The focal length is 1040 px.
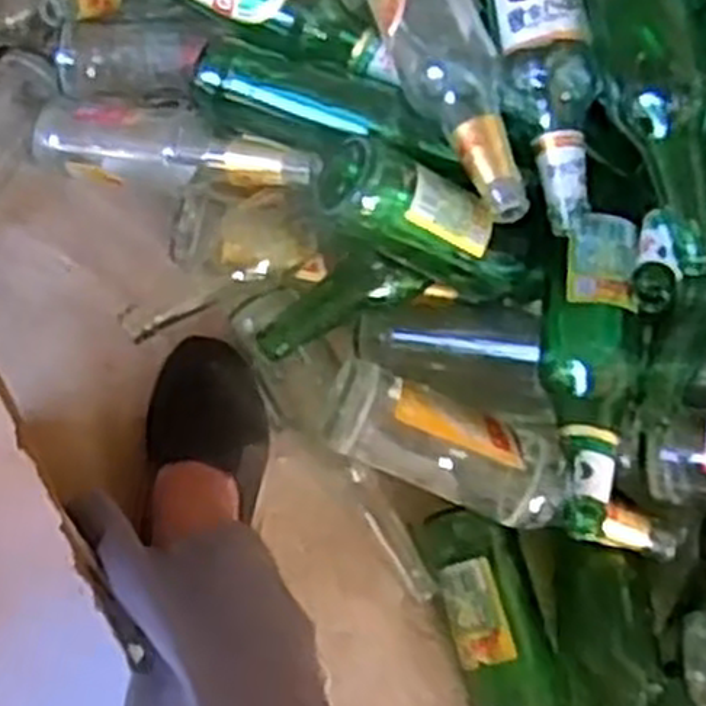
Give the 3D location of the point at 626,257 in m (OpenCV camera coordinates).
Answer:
(0.184, -0.068, 0.751)

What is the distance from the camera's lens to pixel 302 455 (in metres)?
0.84

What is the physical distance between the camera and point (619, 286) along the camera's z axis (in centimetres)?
73.7

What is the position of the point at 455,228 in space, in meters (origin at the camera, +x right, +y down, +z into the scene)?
(0.067, -0.088, 0.735)

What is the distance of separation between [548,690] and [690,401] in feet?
0.78

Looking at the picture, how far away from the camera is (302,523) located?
83.6 centimetres

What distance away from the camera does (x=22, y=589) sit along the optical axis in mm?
511

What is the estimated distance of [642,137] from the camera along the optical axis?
712 millimetres

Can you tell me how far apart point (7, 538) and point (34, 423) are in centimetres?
28.5

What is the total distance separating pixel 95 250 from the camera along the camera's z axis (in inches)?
34.60

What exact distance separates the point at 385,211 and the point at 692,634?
1.185 ft

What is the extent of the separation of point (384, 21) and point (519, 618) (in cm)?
44.0

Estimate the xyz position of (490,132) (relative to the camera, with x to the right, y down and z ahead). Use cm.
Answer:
(8.9, -15.0, 71.4)

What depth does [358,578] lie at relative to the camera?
0.83 m

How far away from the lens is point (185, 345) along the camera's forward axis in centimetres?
83.6

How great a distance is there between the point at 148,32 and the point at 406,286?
310 mm

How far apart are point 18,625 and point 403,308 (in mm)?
438

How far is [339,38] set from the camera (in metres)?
0.81
